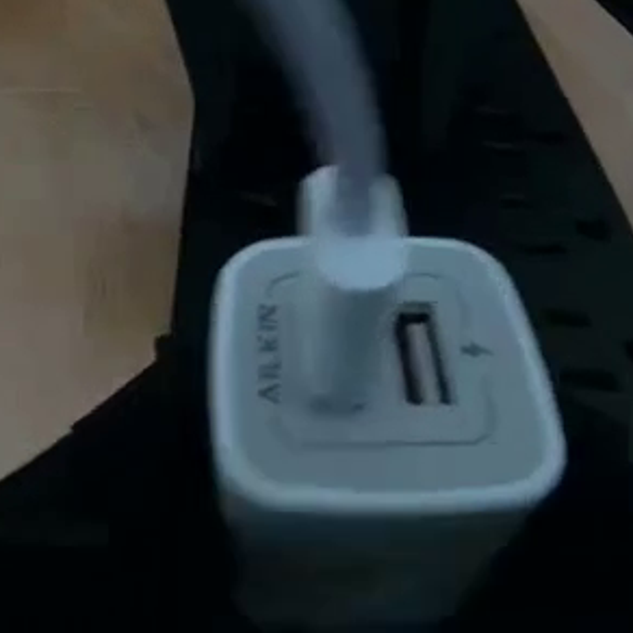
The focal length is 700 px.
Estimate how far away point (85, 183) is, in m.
0.182
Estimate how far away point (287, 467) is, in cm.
6.7
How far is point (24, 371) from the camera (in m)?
0.143
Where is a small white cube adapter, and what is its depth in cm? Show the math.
Location: (412, 406)
Edge pixels: (212, 403), (550, 389)
Size in the image = sqrt((550 - 212)**2 + (403 - 389)**2) = 338 px
Real size ~ 3.5 cm
Distance = focal length * real size / size in the image = 700 * 3.5 / 338 = 7.2 cm
